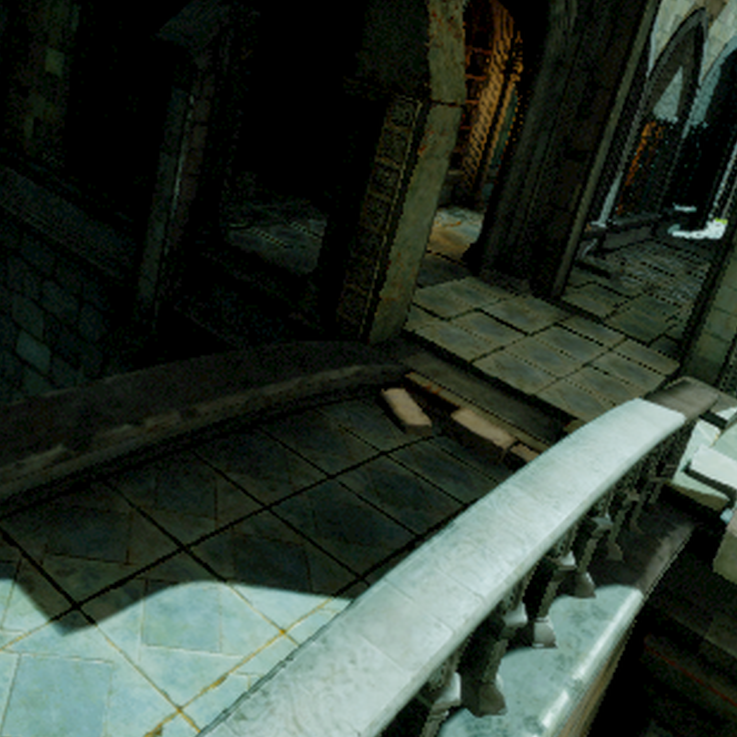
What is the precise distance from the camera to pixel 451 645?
9.74 ft

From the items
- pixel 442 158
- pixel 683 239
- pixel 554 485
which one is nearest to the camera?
pixel 554 485

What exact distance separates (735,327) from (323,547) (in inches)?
294

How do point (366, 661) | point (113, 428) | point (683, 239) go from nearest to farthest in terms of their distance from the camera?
point (366, 661) < point (113, 428) < point (683, 239)

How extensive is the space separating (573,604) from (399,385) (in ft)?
13.7

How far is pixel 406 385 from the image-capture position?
8.84 m

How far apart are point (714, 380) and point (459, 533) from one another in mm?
8660

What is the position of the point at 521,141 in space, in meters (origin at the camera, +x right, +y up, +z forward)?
(2.44, 3.63, 11.64)

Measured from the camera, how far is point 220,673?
459 centimetres

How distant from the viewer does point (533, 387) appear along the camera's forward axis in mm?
9154

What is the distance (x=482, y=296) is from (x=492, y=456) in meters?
4.35

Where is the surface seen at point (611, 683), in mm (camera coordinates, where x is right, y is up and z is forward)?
(2731, -3418, 8998)

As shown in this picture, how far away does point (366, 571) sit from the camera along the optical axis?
5627mm

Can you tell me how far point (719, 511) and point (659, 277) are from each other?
30.5 feet

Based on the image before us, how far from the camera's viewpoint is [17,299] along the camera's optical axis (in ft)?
45.9

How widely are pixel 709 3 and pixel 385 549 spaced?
15520 millimetres

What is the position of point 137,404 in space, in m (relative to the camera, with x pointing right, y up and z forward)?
(-1.78, -0.23, 6.16)

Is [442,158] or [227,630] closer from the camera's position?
[227,630]

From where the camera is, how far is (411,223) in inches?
347

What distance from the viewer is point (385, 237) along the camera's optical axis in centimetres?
871

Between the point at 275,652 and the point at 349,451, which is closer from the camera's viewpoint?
the point at 275,652

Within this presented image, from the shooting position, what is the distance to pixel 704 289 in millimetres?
10724

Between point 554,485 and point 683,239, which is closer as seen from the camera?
point 554,485
